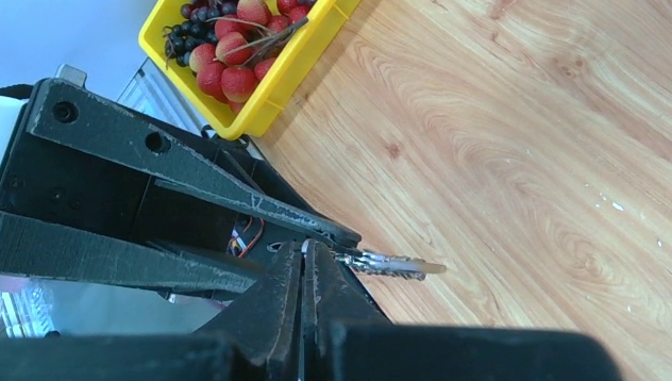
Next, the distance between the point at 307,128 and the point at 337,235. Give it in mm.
374 mm
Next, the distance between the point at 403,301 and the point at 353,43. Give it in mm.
284 mm
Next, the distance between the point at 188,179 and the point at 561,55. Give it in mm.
370 mm
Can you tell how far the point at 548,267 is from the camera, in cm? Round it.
39 cm
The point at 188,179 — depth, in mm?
162 mm
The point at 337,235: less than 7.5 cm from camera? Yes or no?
no
